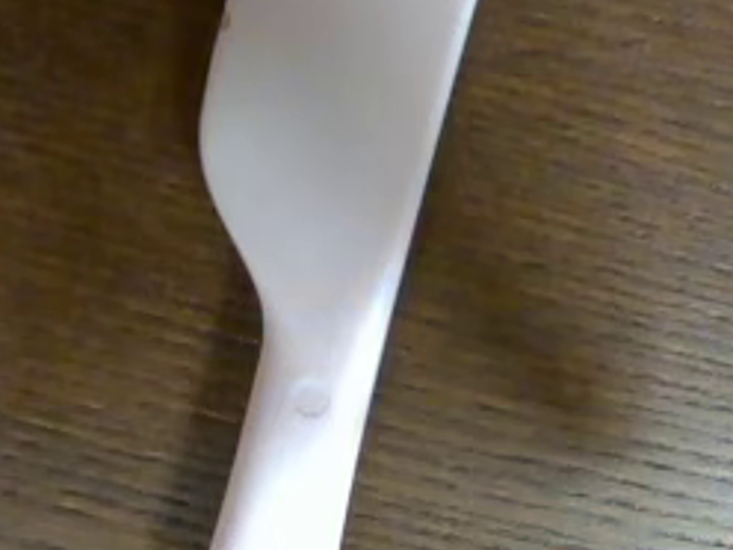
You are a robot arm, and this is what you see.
Depth reading at pixel [81, 110], in centimetres?
~9.6 centimeters.
Depth reading at pixel [205, 19], in centimetres?
~9.4 centimeters.
Depth reading at pixel [642, 187], in centimetres?
~10.1 centimeters.
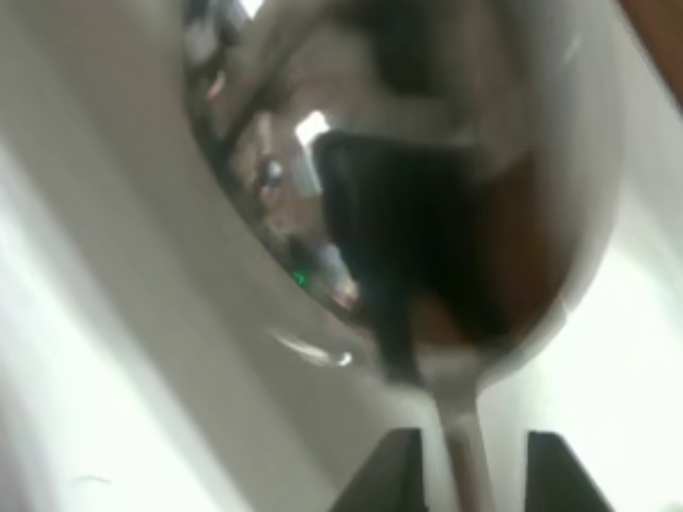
Depth reading at pixel [131, 83], in centimetres?
~18.3 centimeters.
Depth reading at pixel [135, 225], in centimetres?
~18.2 centimeters.
Depth reading at pixel [236, 440], in centimetres?
~18.4 centimeters.
